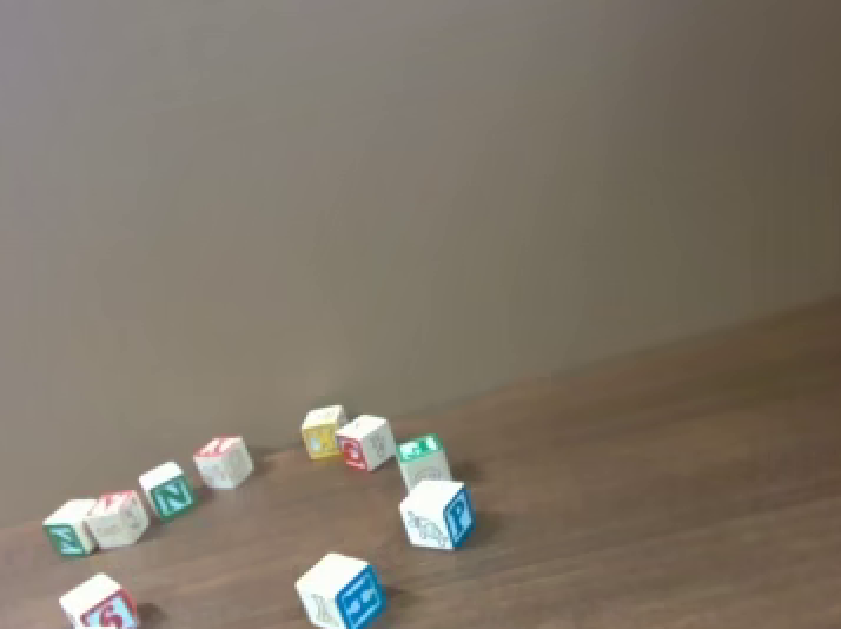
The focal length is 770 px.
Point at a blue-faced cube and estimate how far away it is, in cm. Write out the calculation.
Location: (340, 592)
Opposite edges: (313, 565), (371, 623)
Span in the image = √((371 − 313)² + (623 − 565)²) = 82 px
Actual span ≈ 4.4 cm
Distance = focal length × actual span / span in the image = 770 × 4.4 / 82 = 41.3 cm
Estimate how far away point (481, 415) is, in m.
0.600
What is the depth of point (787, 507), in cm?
40.2
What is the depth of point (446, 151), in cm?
56.1
